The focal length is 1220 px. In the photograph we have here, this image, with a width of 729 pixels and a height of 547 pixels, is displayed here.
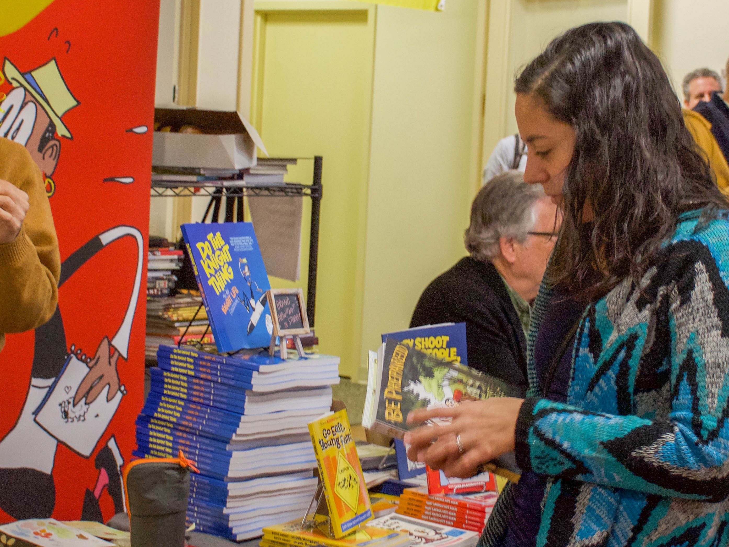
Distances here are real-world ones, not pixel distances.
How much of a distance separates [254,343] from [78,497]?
1.06 m

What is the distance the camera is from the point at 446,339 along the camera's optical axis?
102 inches

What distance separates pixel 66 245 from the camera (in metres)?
2.96

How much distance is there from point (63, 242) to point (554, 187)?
68.5 inches

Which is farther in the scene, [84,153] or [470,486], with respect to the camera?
[84,153]

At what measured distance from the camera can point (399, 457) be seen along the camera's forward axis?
95.9 inches

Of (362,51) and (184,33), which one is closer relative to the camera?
(184,33)

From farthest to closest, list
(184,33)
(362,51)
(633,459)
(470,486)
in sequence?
(362,51)
(184,33)
(470,486)
(633,459)

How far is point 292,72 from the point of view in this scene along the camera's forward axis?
756 centimetres

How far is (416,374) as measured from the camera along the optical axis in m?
1.57

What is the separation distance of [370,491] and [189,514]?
45cm

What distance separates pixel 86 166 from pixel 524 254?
42.3 inches

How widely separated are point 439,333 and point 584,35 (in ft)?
3.96

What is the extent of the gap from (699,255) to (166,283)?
2.09 m

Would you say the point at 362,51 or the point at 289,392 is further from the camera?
the point at 362,51

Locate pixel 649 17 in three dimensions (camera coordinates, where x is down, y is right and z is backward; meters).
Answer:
(-1.47, 1.63, -6.86)

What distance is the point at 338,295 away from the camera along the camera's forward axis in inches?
296

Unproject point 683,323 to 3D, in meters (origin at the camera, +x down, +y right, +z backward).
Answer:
(0.06, 0.35, -1.34)

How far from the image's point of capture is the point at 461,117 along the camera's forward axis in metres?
7.41

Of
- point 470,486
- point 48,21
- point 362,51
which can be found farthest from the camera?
point 362,51

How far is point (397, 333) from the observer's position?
2.36m

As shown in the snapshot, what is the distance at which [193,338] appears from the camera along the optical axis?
9.96ft

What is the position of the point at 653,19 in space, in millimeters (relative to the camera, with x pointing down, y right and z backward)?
(-1485, 1693, -6994)
